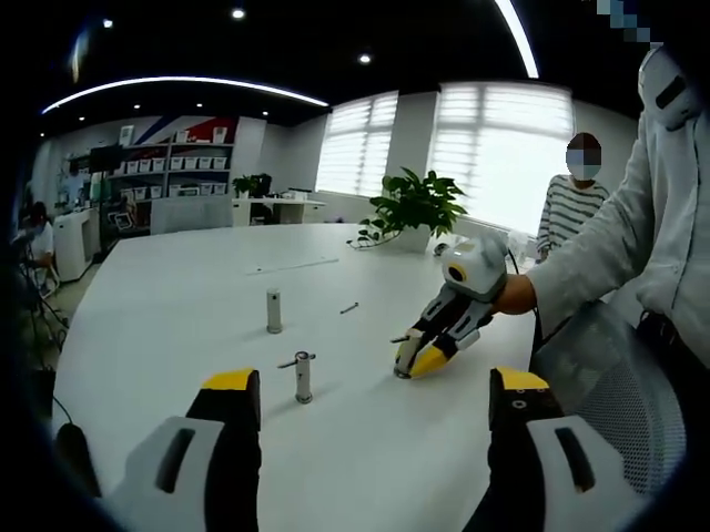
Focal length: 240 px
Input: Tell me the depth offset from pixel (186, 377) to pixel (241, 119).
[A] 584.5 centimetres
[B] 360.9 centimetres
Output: [B]
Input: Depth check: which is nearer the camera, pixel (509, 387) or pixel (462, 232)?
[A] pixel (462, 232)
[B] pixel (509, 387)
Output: [B]
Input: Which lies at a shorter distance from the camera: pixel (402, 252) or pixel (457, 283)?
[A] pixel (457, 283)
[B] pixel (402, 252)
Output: [A]
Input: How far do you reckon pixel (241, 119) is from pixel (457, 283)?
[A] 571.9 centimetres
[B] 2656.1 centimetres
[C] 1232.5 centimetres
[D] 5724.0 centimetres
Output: [A]
